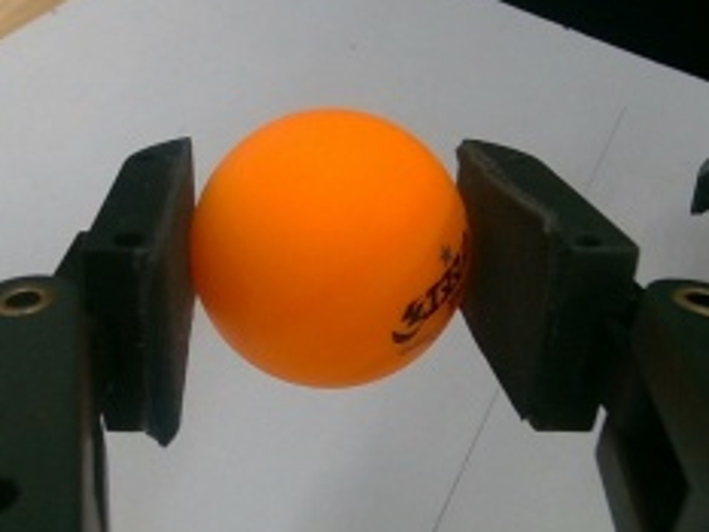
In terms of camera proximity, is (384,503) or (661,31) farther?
(661,31)

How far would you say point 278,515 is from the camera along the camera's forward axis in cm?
21.2

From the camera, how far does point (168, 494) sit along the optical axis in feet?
0.683

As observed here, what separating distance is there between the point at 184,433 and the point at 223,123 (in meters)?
0.165

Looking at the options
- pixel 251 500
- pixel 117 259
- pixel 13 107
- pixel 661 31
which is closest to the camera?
pixel 117 259

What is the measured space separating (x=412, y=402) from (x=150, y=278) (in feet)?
0.604

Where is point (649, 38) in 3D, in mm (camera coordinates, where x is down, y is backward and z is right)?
(-262, -790, 336)

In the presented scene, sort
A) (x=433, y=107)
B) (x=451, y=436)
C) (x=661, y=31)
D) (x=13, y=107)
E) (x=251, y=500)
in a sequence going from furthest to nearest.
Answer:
(x=661, y=31)
(x=433, y=107)
(x=13, y=107)
(x=451, y=436)
(x=251, y=500)

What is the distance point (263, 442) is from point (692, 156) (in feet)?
0.940

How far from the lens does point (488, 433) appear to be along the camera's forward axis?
247mm

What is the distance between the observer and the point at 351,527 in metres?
0.215

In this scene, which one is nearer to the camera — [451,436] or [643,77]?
[451,436]

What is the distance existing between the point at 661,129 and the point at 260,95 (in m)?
0.225

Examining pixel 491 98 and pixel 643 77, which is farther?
pixel 643 77

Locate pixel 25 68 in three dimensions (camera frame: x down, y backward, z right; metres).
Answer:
(-0.102, -0.322, -0.170)

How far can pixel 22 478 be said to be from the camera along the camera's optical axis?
5.1cm

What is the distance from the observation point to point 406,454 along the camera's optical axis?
235 mm

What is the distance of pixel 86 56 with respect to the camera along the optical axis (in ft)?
1.106

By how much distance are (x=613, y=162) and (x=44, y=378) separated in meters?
0.348

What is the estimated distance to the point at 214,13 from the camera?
0.382 metres

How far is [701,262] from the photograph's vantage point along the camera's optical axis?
1.066 ft

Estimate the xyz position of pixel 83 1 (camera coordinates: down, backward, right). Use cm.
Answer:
(-15.5, -36.8, -15.8)
